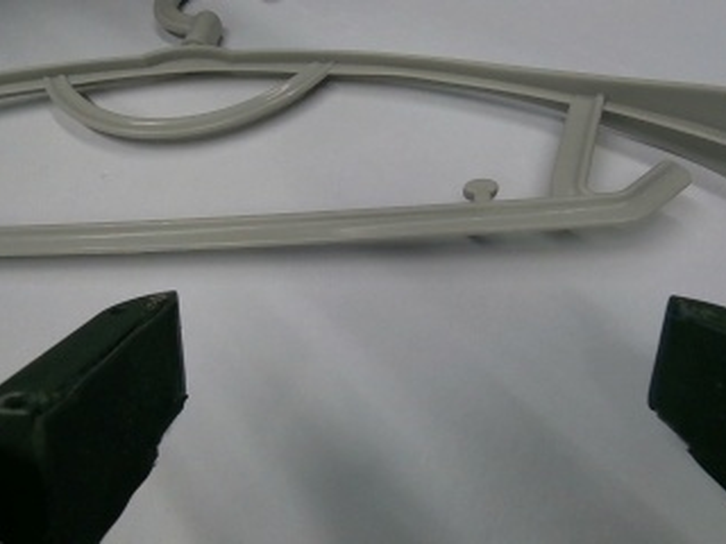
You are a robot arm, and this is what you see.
Operator: Compute the depth of the spot at pixel [178, 180] in camera coordinates.
a. 0.178 metres
b. 0.100 metres
c. 0.318 metres
Robot: a
Operator: Along the viewing direction, how far away is the spot at pixel [454, 425]?
a. 0.120 metres
b. 0.064 metres
c. 0.034 metres
d. 0.018 metres
Robot: a
Operator: In this image, is the spot at pixel [98, 329] over 0.04 metres away from the camera?
a. Yes
b. No
Robot: a
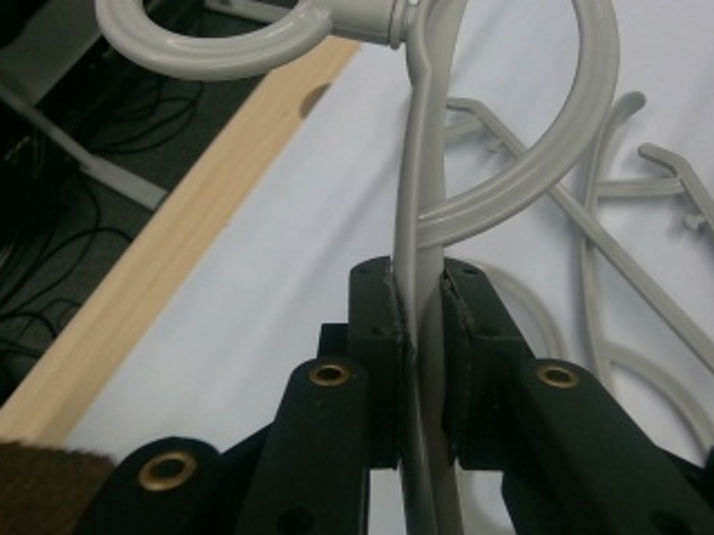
Operator: Compute the depth of the spot at pixel [10, 241] in camera coordinates.
a. 1.410 metres
b. 2.625 metres
Robot: a
Operator: Along the viewing direction, how far away is the spot at pixel [396, 360]?
a. 0.111 metres
b. 0.079 metres
Robot: b
Operator: In this image, is the spot at pixel [509, 431] over 0.05 metres away from the camera?
a. Yes
b. No
Robot: a
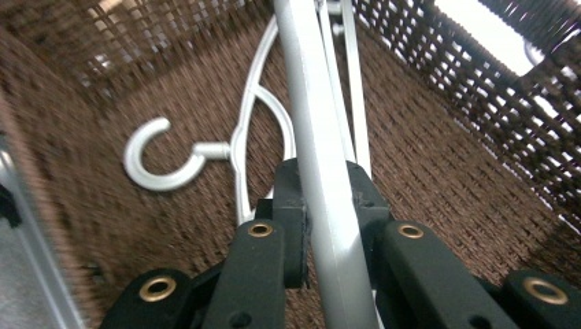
Operator: Compute the depth of the spot at pixel [430, 210] in camera coordinates.
a. 0.158 metres
b. 0.231 metres
c. 0.109 metres
Robot: b
Operator: Along the viewing direction, how far away is the spot at pixel [188, 189]?
a. 0.232 metres
b. 0.372 metres
Robot: a
Operator: In this image, is the spot at pixel [470, 162] over 0.34 metres away from the camera?
a. No
b. Yes
Robot: a
